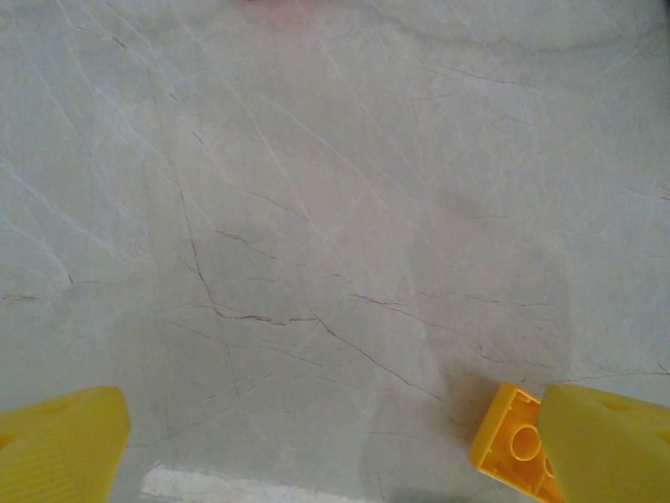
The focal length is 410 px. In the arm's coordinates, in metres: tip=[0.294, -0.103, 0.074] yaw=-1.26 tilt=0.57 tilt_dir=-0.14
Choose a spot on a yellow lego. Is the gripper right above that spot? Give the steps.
Yellow lego: pixel (506, 451)
Spot straight below the gripper: (289, 359)
Gap right in the picture ≈ 0.074 m
Gap up in the picture ≈ -0.033 m
Picture right, in the arm's axes = (cos(yaw), sin(yaw)) = (cos(-1.26), sin(-1.26)) = (0.306, -0.952)
Picture up, in the arm's axes = (-sin(yaw), cos(yaw)) = (0.952, 0.306)
Move = gap right × picture right + gap up × picture up = 0.074 × (0.306, -0.952) + (-0.033) × (0.952, 0.306) = (-0.009, -0.081) m
Target = tip + move = (0.294, -0.103) + (-0.009, -0.081) = (0.285, -0.184) m
Distance to move = √((-0.009)² + (-0.081)²) = 0.081 m
Lined up (within 0.02 m)? 0.081 ≥ 0.02, so no
